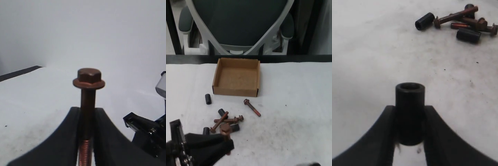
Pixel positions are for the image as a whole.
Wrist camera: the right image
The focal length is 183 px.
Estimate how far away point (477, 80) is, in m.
0.233
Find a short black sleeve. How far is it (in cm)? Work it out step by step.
Location: (410, 100)
Endpoints: (410, 82), (410, 145)
Size in pixels = 145 - 82 = 63 px
Real size: about 3.7 cm
Distance = focal length * real size / size in pixels = 183 * 3.7 / 63 = 10.7 cm
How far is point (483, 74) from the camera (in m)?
0.238
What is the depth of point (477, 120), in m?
0.202
